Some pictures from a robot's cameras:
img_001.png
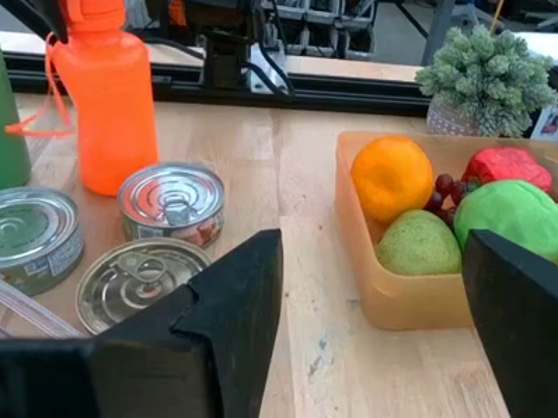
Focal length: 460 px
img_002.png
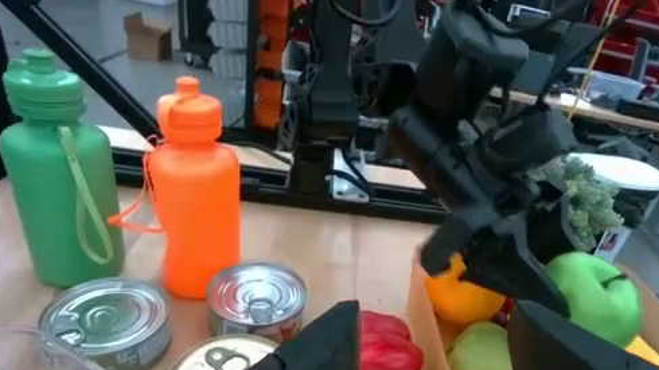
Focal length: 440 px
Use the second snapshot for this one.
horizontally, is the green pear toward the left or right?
right
